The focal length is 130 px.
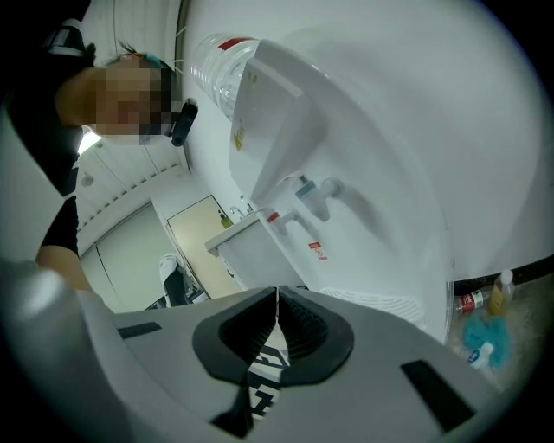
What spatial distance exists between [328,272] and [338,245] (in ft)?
0.309

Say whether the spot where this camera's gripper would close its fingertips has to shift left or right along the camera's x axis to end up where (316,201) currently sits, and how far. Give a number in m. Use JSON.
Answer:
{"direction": "right", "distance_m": 0.047}

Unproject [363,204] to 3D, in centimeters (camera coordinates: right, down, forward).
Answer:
(10.0, -1.9, 13.7)

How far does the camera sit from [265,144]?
0.540 ft

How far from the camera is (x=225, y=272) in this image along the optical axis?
5.550 feet

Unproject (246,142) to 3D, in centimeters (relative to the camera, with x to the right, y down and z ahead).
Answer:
(-5.2, -12.8, 19.2)

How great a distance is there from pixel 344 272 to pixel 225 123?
1115 mm

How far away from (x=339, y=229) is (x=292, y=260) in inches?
6.37

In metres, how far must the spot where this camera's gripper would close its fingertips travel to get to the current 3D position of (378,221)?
0.137

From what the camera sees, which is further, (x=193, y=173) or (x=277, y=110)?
(x=193, y=173)

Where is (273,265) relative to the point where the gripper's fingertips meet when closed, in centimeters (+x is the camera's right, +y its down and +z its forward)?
(-1.7, 21.9, 66.4)

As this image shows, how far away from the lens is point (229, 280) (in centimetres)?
166.4

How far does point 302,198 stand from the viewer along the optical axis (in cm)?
13.1

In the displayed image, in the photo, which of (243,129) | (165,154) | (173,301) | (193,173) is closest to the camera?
(243,129)

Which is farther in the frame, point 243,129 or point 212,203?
point 212,203

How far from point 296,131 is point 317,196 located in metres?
0.088

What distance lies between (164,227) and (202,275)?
1120mm

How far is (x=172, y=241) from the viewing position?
1.747 metres

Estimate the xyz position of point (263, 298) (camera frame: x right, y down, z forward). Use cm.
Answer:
(-1.0, 5.5, 8.4)

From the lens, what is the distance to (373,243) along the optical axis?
149mm

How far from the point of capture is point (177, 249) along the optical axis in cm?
169.6

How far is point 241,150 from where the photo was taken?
0.701ft

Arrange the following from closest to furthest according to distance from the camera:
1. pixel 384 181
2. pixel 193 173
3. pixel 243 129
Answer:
pixel 384 181 → pixel 243 129 → pixel 193 173

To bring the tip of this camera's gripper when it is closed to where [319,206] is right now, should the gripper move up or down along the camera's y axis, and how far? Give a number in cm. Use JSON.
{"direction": "up", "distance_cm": 6.8}

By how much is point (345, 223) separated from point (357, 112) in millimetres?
135

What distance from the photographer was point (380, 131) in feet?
0.276

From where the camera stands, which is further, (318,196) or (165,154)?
(165,154)
